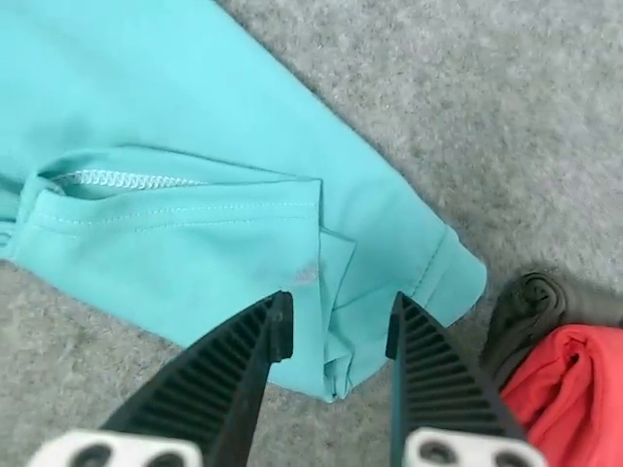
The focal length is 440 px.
Euclidean the surface at [223, 290]–the surface at [329, 99] (cm) ... 10.2
lens-to-surface at [223, 290] distance (cm) ... 18.5
the surface at [219, 248] distance from lens (cm) ... 18.6
the surface at [85, 192] depth (from camera) (cm) ... 17.8
